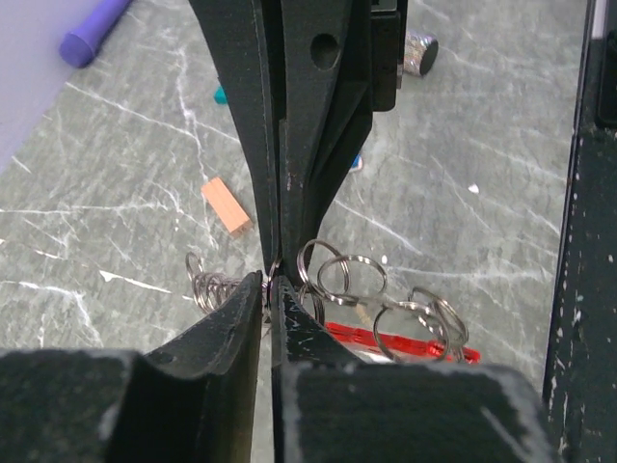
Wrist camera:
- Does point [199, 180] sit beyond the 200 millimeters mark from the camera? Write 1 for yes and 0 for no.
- 1
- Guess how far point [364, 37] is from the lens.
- 13.8 centimeters.
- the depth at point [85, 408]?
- 3.1 centimeters.
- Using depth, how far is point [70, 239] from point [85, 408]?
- 52.8 centimeters.
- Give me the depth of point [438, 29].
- 50.4 centimeters.
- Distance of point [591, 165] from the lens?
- 37.5 centimeters.
